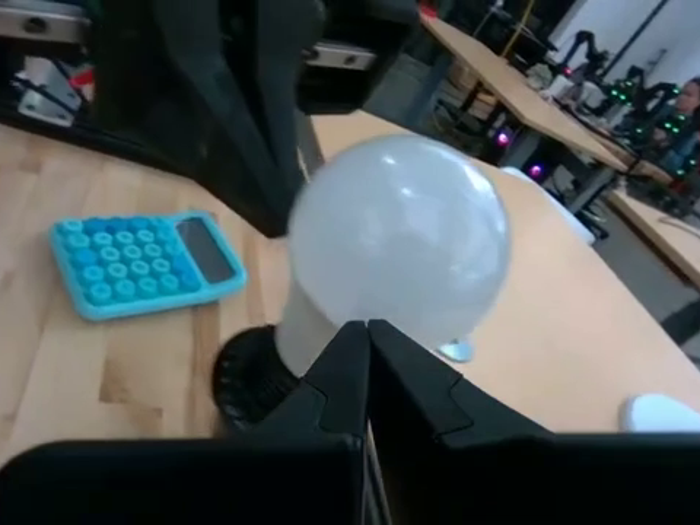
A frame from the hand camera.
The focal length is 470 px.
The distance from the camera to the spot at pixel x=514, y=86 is 2984 mm.
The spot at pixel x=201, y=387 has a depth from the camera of 386 mm.
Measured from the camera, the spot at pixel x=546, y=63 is 3333 mm away.
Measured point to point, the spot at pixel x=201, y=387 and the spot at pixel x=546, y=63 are 3608 mm apart.
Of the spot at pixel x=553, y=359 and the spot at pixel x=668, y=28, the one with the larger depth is the spot at pixel x=668, y=28.
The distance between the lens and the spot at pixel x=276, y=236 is 143 mm.
